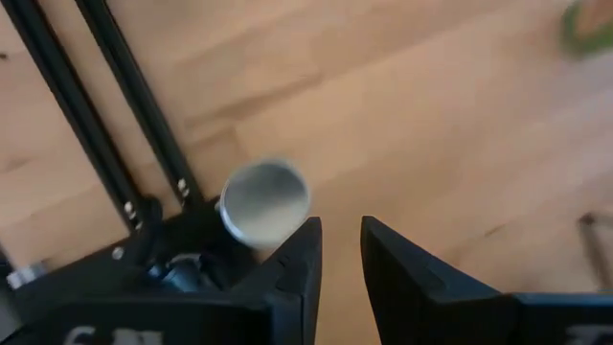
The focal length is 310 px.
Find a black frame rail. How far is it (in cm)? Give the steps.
Location: (175, 166)
Endpoints: (130, 106), (153, 95)
Span in pixels = sqrt((153 - 130)**2 + (106 - 95)**2) = 25 px
True span ~ 2.2 cm
Distance from the camera = focal length * true span / span in pixels = 310 * 2.2 / 25 = 27.3 cm
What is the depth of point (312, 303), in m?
0.074
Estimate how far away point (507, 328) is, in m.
0.037
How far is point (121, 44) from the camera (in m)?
0.283
